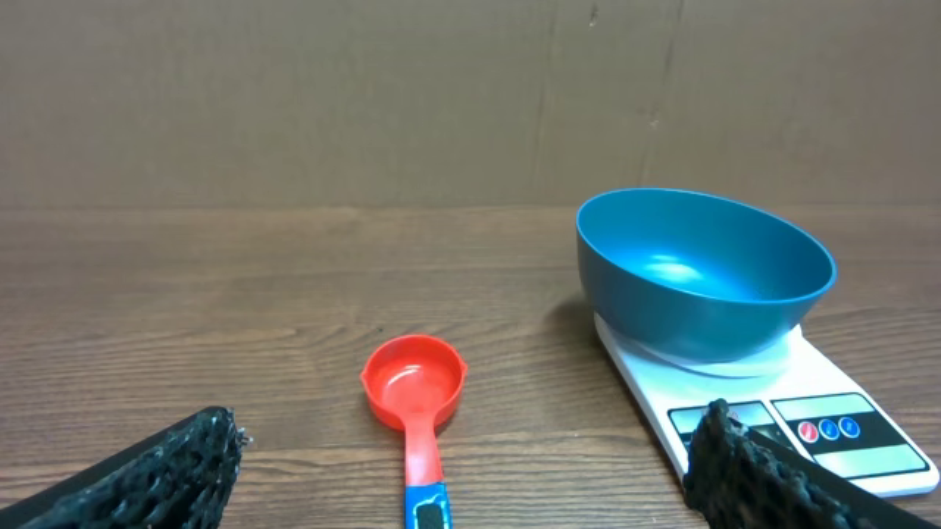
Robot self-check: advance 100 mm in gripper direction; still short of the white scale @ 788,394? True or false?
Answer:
true
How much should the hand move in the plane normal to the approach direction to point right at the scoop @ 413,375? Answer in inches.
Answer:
The sideways and vertical offset from the gripper's axis to the scoop @ 413,375 is 1.6 in left and 5.6 in down.
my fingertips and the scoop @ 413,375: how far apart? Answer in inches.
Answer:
I estimate 9.5 in.
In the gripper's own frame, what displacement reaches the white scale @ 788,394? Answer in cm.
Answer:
Move 20.9 cm right, 14.1 cm down and 17.3 cm forward.
